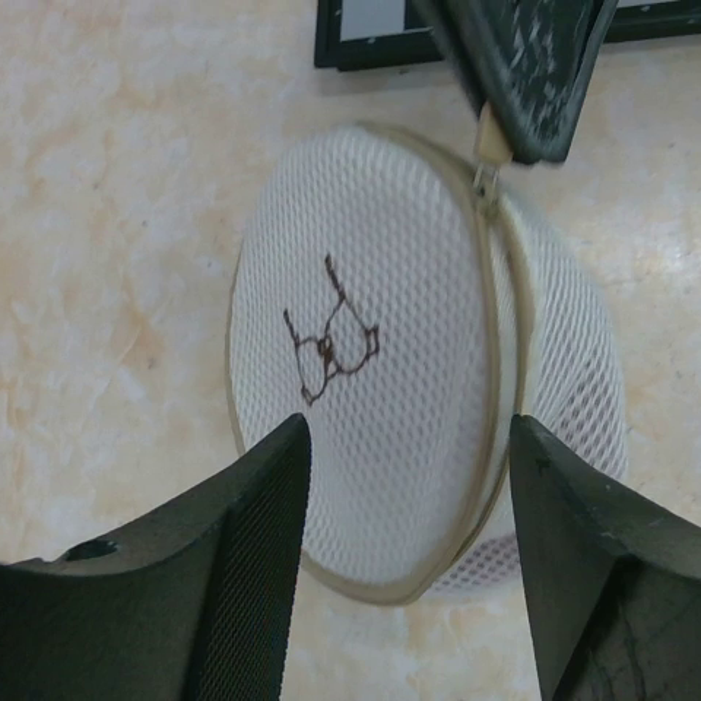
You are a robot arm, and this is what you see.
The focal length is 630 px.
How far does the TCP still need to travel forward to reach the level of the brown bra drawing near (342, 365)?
0.046 meters

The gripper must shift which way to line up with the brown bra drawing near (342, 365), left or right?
left

